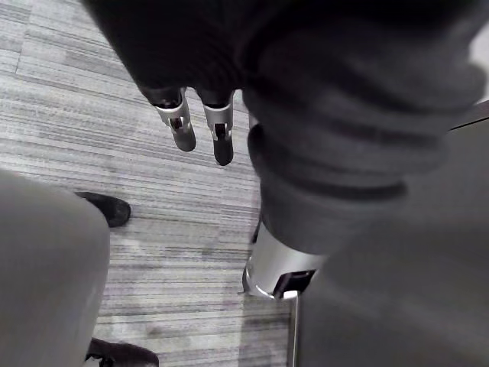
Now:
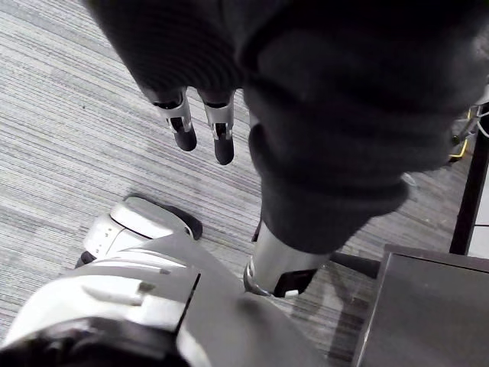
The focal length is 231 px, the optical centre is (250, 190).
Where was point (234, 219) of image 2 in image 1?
[164, 191]
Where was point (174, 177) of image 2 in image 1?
[81, 160]
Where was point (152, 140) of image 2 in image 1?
[42, 124]
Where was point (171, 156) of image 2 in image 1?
[71, 137]
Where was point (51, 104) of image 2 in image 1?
out of view
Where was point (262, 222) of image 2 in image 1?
on the gripper
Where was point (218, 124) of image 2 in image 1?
on the gripper
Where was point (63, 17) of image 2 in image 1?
out of view
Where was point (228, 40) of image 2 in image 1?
on the gripper
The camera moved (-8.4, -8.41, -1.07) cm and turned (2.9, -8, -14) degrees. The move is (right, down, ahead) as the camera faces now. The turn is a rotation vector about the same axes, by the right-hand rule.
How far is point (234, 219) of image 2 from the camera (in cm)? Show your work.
In image 1: (164, 191)
Lens distortion: small
Corrected for the turn = (164, 191) rotated by (-2.9, 8, 14) degrees = (200, 186)
Shift in x = 200 - 234 = -34 px
Pixels from centre = 200 - 250 = -50 px
Depth = (focal length · move right - pixels from centre · move ahead) / shift = (231 · (-8.4) - (-50) · (-1.07)) / (-34) = (-1940.4 - 53.5) / (-34) = -1993.9 / (-34) = 58.6 cm
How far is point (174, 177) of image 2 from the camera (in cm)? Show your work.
In image 1: (81, 160)
Lens distortion: small
Corrected for the turn = (81, 160) rotated by (-2.9, 8, 14) degrees = (137, 141)
Shift in x = 137 - 174 = -37 px
Pixels from centre = 137 - 250 = -113 px
Depth = (focal length · move right - pixels from centre · move ahead) / shift = (231 · (-8.4) - (-113) · (-1.07)) / (-37) = (-1940.4 - 120.91) / (-37) = -2061.31 / (-37) = 55.7 cm
